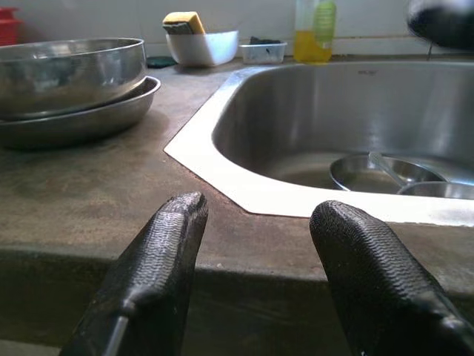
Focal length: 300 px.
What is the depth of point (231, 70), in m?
0.511
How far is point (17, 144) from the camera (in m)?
0.226
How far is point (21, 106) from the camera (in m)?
0.203
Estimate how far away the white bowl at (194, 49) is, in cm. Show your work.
Physical span ≈ 12.0 cm
Edges: (170, 51), (237, 47)
Apparent span = √((237 − 170)² + (51 − 47)²) = 67 px
Depth = focal length × physical span / apparent span = 300 × 12.0 / 67 = 53.7 cm
